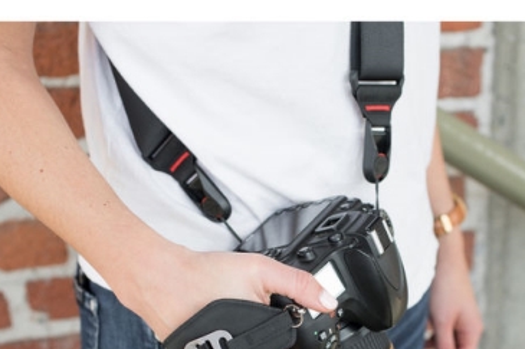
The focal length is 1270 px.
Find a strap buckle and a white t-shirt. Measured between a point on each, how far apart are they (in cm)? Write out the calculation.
Strap buckle: at (376, 124), depth ≈ 108.7 cm
White t-shirt: at (258, 125), depth ≈ 105.9 cm
Offset in the image plane ≈ 10.0 cm
Depth offset = 108.7 - 105.9 = 2.8 cm
Total distance = sqrt(offset in the image plane^2 + depth offset^2) = sqrt(10.0^2 + 2.8^2) = 10.4 cm
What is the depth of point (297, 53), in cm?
105.0
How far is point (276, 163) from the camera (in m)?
1.073
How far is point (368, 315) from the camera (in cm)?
107.5
